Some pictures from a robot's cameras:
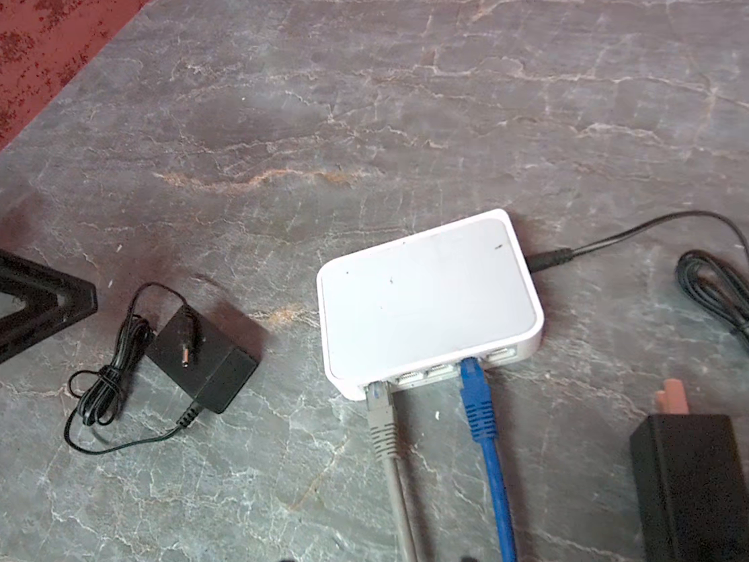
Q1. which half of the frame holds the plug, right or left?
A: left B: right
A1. B

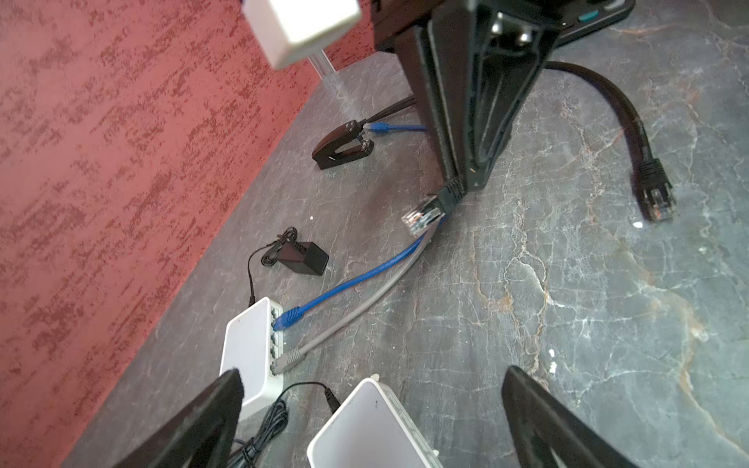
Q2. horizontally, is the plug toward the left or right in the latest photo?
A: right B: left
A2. A

